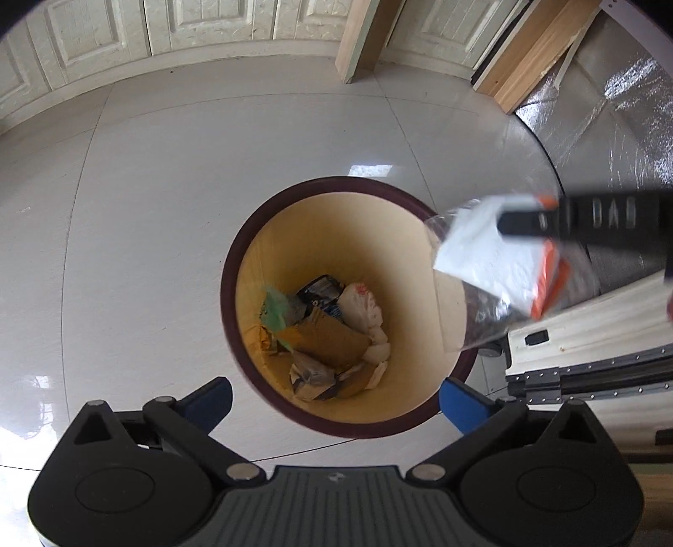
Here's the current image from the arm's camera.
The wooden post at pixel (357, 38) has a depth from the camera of fifty-five centimetres.
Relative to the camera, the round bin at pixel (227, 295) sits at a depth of twenty-five centimetres.
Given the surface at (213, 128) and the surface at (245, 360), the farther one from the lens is the surface at (213, 128).
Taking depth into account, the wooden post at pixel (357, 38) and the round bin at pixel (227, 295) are seventy-two centimetres apart.
